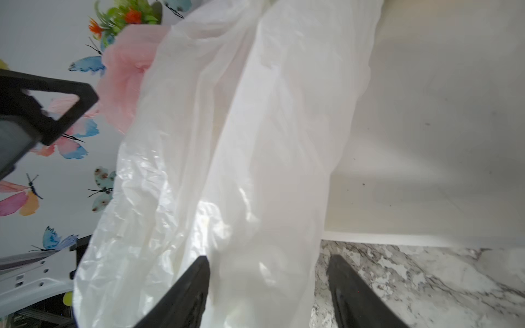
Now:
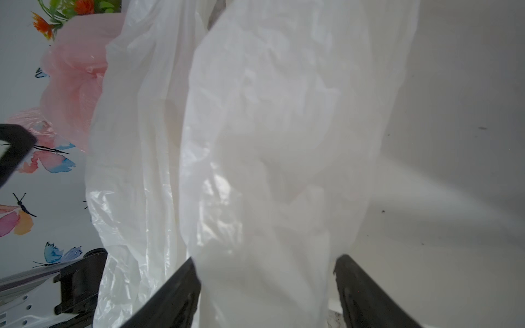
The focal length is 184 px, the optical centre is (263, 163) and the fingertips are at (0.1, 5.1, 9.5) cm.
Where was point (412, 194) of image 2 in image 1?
[378, 167]
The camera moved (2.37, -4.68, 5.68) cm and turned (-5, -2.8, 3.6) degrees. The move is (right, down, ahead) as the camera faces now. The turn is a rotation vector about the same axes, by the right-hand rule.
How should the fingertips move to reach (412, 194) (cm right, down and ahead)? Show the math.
In image 1: (378, 167)
Lens distortion: small
Corrected for the turn = (378, 167) rotated by (5, 2.8, -3.6) degrees = (391, 143)
Shift in y = 143 − 194 = -51 px
Pixels from centre = 143 − 163 = -20 px
Depth = (focal length × move down − pixels from centre × move ahead) / shift = (184 × (-4.68) − (-20) × 5.68) / (-51) = (-861.12 − (-113.6)) / (-51) = -747.52 / (-51) = 14.7 cm
Right of the camera ≈ 11.9 cm
Down from the camera ≈ 2.3 cm
From the fingertips = (right, down, depth) − fingertips = (11.9, 2.3, 14.7) − (0.1, 5.1, 9.5) = (11.8, -2.8, 5.2) cm
Would closing now pinch that exact spot? no
